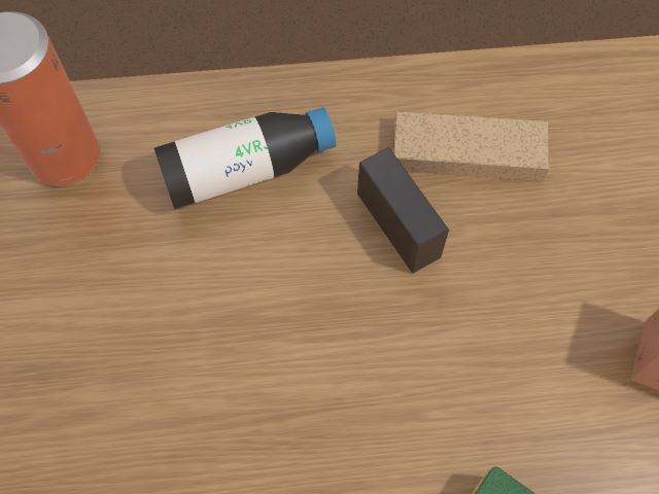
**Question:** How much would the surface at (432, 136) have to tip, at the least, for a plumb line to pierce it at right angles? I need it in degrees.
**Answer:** 0

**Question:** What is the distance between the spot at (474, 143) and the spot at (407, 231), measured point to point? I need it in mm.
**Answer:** 102

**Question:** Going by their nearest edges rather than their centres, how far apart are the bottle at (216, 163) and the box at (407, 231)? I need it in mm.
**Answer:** 33

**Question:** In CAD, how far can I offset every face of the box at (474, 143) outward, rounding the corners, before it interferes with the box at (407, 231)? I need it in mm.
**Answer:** 9

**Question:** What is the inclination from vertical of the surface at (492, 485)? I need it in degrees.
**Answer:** 90

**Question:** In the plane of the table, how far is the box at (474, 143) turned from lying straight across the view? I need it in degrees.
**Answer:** 5

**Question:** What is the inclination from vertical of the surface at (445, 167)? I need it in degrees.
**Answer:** 1

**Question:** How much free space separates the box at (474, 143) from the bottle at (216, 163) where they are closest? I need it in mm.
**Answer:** 42

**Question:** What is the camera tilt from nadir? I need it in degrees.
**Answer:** 25

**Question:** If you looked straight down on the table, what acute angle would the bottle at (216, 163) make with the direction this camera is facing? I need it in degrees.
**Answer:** 70

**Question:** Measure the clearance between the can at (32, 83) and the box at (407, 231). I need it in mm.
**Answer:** 192

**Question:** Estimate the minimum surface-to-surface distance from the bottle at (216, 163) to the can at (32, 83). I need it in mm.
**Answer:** 46

